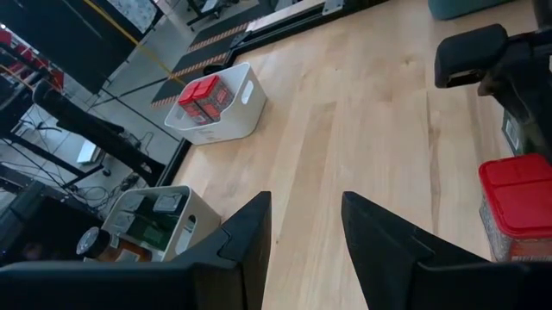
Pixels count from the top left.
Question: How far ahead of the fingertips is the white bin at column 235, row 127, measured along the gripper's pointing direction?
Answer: Roughly 429 millimeters ahead of the tips.

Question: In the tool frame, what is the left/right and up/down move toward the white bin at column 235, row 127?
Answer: It's 95 millimeters to the left and 74 millimeters down in the gripper's frame.

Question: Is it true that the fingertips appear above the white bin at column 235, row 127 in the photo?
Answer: No.

